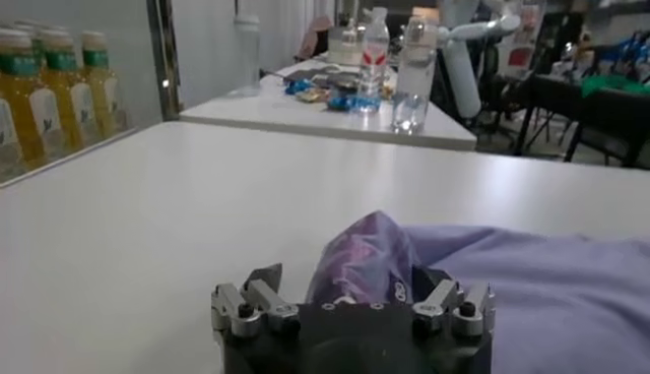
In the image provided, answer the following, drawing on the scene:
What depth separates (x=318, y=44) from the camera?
15.379 ft

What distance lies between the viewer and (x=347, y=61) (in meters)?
2.108

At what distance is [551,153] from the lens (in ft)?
10.718

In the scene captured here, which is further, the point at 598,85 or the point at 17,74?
the point at 598,85

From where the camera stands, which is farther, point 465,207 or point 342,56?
point 342,56

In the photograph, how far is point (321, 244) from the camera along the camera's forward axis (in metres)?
0.291

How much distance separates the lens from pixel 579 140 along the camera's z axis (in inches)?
111.10

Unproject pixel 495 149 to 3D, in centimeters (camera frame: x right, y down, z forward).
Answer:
(167.6, -41.9, 329.3)

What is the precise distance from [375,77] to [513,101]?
2.940 m

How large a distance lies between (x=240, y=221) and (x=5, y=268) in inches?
6.64

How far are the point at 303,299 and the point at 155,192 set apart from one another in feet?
0.689

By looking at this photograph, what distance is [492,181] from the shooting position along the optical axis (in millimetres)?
448

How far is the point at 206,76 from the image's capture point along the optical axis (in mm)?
2349

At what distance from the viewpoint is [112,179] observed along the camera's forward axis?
0.373 m

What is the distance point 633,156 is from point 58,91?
2531mm

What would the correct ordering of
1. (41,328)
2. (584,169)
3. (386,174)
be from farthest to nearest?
(584,169) → (386,174) → (41,328)

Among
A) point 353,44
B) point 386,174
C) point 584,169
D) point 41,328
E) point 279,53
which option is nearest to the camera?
point 41,328

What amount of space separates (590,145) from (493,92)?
3.434 feet

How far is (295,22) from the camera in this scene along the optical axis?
186.38 inches

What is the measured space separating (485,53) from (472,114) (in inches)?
68.46

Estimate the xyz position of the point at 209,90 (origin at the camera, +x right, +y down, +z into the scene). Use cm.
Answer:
(-84.3, -73.8, 243.2)

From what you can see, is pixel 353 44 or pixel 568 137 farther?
pixel 568 137

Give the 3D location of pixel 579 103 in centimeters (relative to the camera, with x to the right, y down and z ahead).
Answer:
(168.6, -59.1, 220.2)
